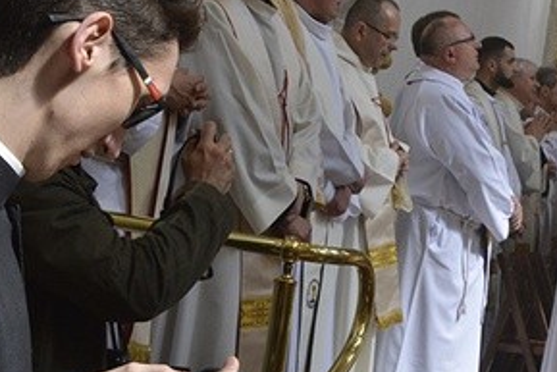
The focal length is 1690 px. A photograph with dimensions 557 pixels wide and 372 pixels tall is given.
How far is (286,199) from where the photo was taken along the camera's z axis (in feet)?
17.0

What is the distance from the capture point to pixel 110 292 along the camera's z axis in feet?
10.6

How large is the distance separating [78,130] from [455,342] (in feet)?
19.5

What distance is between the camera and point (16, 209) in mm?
2015

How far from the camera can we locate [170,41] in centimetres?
201

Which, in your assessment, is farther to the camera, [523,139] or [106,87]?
[523,139]

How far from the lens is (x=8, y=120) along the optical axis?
1910 mm

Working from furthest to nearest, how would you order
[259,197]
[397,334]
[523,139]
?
1. [523,139]
2. [397,334]
3. [259,197]

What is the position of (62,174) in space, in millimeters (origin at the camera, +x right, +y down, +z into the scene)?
(-428, -23, 3379)

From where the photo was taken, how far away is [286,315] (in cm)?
391

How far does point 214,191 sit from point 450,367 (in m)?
4.28

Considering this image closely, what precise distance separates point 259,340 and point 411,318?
8.45 feet

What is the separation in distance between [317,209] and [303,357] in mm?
542

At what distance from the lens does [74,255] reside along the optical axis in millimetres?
3185

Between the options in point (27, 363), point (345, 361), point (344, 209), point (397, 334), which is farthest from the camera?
point (397, 334)

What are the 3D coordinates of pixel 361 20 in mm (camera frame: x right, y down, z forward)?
(357, -714, 7277)

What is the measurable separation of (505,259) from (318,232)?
8.81 ft

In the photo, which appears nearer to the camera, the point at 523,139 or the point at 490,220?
the point at 490,220

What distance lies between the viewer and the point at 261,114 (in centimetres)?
513

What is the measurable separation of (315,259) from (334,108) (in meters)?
2.34

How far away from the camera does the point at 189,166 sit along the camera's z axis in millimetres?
4152

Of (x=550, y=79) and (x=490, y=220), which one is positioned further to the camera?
(x=550, y=79)

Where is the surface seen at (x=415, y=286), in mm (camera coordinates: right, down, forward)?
(621, 454, 7679)
